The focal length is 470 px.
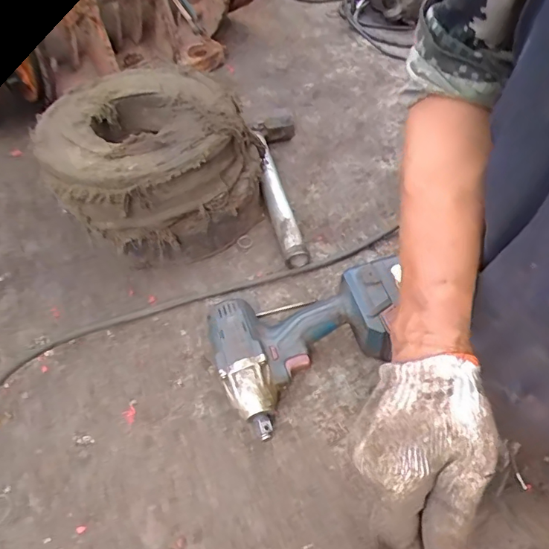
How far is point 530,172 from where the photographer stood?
25.0 cm

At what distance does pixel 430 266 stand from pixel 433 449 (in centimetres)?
12.6

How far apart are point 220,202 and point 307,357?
223 mm

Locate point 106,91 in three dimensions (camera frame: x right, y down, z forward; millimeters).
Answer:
(-226, -245, 626)

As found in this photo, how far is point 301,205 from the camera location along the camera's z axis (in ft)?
2.274

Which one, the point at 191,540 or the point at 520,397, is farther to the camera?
the point at 191,540

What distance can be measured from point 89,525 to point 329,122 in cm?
67.0

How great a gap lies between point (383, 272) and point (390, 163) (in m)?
0.305

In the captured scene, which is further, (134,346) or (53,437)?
(134,346)

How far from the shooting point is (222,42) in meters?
0.920

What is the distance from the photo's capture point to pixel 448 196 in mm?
341

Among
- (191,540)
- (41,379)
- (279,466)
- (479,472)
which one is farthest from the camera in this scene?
(41,379)

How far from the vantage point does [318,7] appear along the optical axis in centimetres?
100.1

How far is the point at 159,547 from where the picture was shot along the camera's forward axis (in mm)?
422

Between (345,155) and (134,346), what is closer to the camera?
(134,346)

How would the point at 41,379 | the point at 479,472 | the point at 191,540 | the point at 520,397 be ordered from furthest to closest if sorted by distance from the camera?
the point at 41,379 → the point at 191,540 → the point at 520,397 → the point at 479,472

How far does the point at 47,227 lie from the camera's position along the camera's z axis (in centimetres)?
67.9

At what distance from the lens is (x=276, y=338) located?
50.0 centimetres

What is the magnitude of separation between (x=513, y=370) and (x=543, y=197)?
194 mm

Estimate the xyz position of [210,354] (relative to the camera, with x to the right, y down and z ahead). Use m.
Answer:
(-0.075, 0.094, 0.549)

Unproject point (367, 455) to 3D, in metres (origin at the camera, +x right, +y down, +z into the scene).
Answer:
(0.062, 0.119, 0.307)

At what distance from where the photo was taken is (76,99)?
62.8 centimetres

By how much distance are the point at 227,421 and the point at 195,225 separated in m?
0.240
